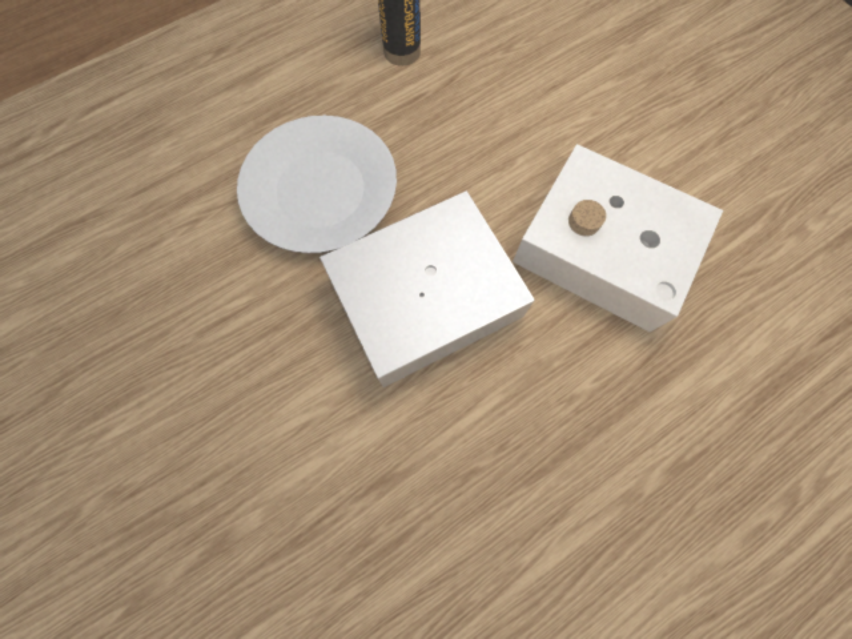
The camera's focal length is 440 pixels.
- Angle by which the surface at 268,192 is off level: 24 degrees
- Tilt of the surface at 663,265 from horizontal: 0 degrees
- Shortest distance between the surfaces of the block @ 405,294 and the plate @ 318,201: 0.7 in
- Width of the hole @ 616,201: 0.6 in
